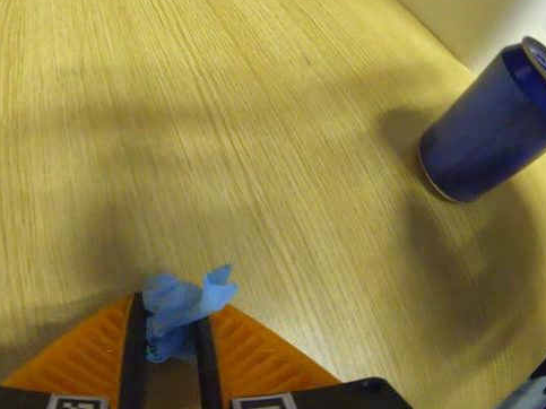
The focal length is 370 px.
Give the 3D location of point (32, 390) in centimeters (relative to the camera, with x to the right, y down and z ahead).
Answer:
(-5.5, 5.9, 6.7)

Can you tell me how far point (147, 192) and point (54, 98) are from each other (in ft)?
0.287

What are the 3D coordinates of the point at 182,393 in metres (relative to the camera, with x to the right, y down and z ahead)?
(-0.031, 0.095, 0.135)

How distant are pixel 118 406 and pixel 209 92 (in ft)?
0.625

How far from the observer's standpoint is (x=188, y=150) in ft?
0.612

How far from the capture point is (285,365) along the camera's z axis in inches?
4.19

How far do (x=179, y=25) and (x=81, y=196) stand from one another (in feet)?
0.515

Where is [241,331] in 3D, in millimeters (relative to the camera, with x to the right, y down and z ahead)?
(-9, 53, 127)

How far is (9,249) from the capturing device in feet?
0.457

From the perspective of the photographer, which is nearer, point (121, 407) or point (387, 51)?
point (121, 407)

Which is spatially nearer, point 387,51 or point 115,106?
point 115,106

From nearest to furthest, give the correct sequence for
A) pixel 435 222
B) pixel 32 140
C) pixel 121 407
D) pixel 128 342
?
pixel 121 407 → pixel 128 342 → pixel 32 140 → pixel 435 222

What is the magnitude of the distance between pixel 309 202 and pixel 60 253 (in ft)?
0.425

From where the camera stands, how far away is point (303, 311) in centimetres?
17.4

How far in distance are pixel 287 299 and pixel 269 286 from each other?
0.012 meters

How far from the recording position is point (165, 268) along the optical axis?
0.523 ft

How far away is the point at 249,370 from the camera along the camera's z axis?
0.337 feet

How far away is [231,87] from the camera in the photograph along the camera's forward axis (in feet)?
0.694

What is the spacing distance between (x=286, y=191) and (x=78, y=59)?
159 millimetres

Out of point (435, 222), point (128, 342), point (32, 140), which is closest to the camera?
point (128, 342)

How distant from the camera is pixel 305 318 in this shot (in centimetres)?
17.4

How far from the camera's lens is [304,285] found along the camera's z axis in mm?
179
